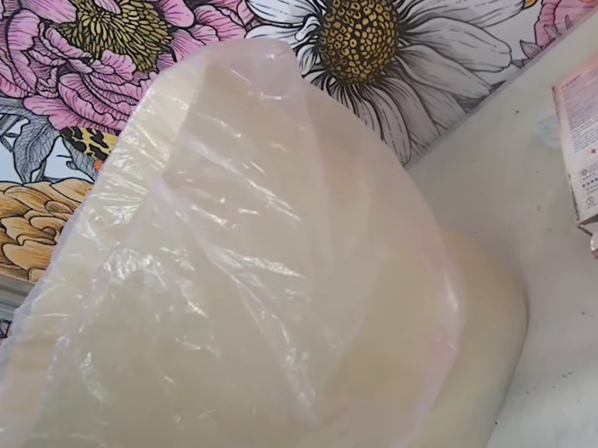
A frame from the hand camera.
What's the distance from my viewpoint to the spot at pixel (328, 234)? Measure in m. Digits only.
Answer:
0.223
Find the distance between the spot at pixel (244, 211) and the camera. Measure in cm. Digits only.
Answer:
22.6
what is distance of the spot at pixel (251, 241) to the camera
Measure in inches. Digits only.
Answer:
8.8
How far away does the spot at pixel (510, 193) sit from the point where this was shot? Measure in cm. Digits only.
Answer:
42.6
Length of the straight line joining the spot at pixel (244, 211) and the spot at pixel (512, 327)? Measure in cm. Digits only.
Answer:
21.5
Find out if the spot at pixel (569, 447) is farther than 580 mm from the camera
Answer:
No.
